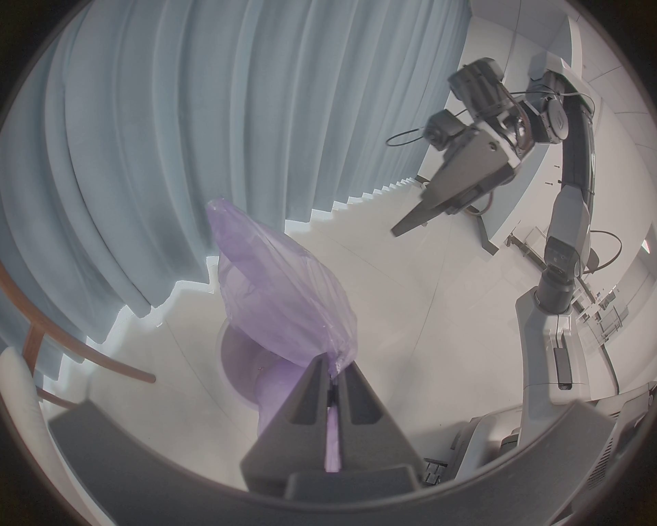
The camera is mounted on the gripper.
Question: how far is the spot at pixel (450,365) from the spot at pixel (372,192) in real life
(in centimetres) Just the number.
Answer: 128.3

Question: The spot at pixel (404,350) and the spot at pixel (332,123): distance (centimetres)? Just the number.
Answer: 95.4

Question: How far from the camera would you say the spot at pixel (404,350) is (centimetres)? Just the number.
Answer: 55.6

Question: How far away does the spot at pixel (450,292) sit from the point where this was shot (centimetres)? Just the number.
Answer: 81.4

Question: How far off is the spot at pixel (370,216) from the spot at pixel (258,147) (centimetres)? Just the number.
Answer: 82.1

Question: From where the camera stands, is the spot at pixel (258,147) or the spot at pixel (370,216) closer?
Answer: spot at pixel (258,147)

